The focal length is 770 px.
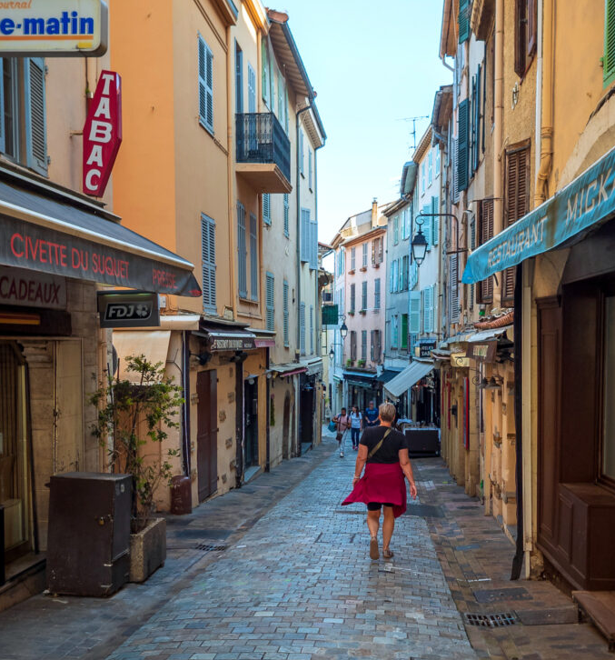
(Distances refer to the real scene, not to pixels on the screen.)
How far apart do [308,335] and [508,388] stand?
66.4 ft

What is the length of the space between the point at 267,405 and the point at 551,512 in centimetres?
1381

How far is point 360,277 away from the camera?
51012 millimetres

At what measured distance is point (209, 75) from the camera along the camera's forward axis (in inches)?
592

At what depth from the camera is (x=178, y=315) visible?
12290 millimetres

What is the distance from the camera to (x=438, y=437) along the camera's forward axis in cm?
2375

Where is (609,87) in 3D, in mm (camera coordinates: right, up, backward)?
(2300, 1847, -5686)

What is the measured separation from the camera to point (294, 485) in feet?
57.8

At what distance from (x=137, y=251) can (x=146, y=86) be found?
6750 mm

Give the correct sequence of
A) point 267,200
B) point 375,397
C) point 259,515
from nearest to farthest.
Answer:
point 259,515
point 267,200
point 375,397

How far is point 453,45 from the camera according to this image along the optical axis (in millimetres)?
21715

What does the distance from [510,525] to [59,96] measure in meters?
7.63

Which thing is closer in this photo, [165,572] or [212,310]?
[165,572]

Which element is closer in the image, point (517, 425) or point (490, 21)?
point (517, 425)

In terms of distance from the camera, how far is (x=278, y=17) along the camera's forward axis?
2103 cm

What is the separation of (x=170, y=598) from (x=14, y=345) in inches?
117

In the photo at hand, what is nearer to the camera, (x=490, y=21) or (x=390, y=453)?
(x=390, y=453)

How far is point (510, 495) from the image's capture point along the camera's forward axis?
33.4 ft

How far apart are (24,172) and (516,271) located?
206 inches

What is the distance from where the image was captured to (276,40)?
22262mm

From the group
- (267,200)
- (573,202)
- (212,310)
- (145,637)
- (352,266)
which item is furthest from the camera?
(352,266)

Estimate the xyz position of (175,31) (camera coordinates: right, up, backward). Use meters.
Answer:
(-2.19, 4.97, -12.79)

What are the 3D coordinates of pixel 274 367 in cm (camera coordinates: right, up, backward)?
(-88, -102, -2103)
